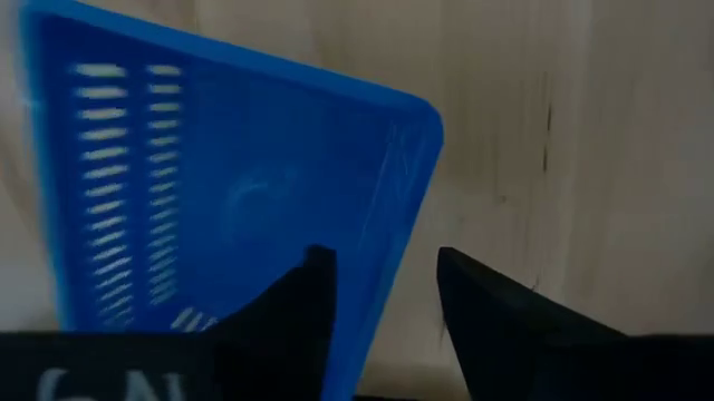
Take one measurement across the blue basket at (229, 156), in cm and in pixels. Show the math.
Actual size ~ 12.3 cm
Edges: (39, 157), (401, 256)
Size in the image = sqrt((401 - 39)**2 + (256 - 157)**2) = 375 px
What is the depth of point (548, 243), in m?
0.160
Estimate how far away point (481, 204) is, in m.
0.159
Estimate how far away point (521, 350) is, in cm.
6.4
